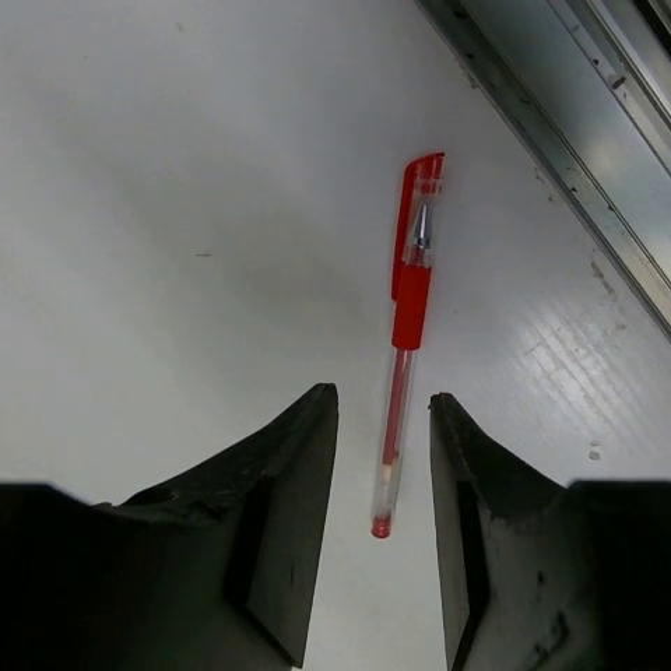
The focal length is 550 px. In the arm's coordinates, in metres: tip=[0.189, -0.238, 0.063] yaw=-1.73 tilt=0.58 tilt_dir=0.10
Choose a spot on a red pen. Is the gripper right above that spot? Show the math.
Red pen: pixel (410, 285)
Spot straight below the gripper: (409, 345)
Error right in the picture ≈ 0.001 m
Error up in the picture ≈ 0.021 m
Picture right, in the arm's axes = (cos(yaw), sin(yaw)) = (cos(-1.73), sin(-1.73)) = (-0.159, -0.987)
Picture up, in the arm's axes = (-sin(yaw), cos(yaw)) = (0.987, -0.159)
Move = error right × picture right + error up × picture up = 0.001 × (-0.159, -0.987) + 0.021 × (0.987, -0.159) = (0.021, -0.004) m
Goal = tip + move = (0.189, -0.238) + (0.021, -0.004) = (0.210, -0.242) m
Length of the move = √(0.021² + (-0.004)²) = 0.021 m
Lined up (within 0.02 m)? 0.021 ≥ 0.02, so no
